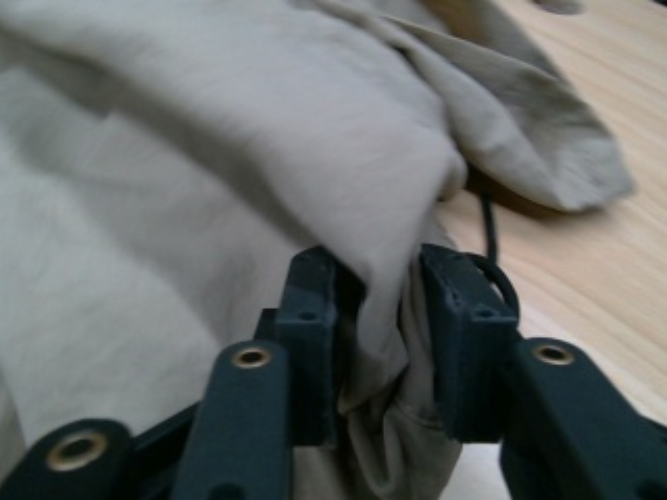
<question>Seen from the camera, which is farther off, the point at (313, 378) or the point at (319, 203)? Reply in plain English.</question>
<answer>The point at (319, 203) is further.</answer>
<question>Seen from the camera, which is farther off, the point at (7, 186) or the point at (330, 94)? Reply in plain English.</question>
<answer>The point at (7, 186) is further.</answer>
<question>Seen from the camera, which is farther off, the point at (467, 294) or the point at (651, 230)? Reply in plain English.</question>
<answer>The point at (651, 230) is further.</answer>
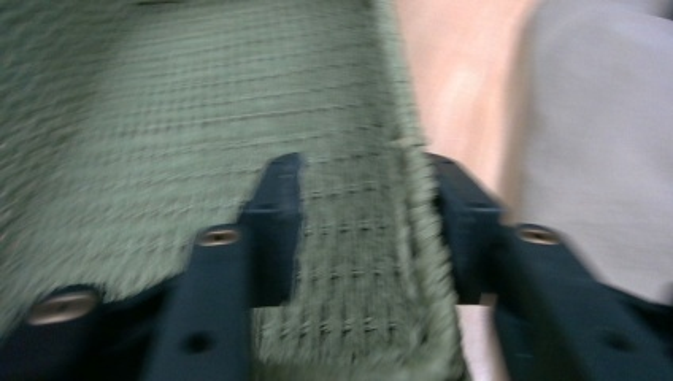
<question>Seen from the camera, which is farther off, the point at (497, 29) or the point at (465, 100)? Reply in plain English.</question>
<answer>The point at (497, 29) is further.</answer>
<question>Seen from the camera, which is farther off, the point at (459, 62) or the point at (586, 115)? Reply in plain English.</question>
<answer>The point at (459, 62) is further.</answer>
